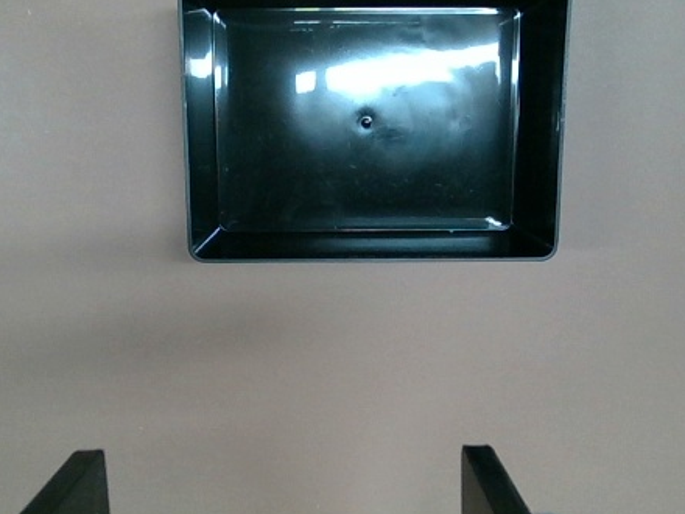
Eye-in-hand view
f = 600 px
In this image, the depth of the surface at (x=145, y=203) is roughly 60.5 centimeters.
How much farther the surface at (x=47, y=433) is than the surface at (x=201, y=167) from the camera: 10.0 centimeters.
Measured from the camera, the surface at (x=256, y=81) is 58.4 centimeters away.
